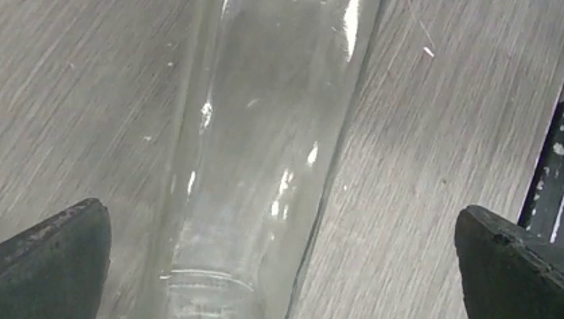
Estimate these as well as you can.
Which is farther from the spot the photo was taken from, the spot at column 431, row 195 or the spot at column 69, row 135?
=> spot at column 431, row 195
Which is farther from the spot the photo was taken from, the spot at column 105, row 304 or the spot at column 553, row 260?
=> spot at column 105, row 304
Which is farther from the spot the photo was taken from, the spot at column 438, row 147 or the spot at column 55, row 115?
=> spot at column 438, row 147
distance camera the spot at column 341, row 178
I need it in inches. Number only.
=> 13.1
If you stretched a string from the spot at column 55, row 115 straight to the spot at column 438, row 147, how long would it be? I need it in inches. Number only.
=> 8.6
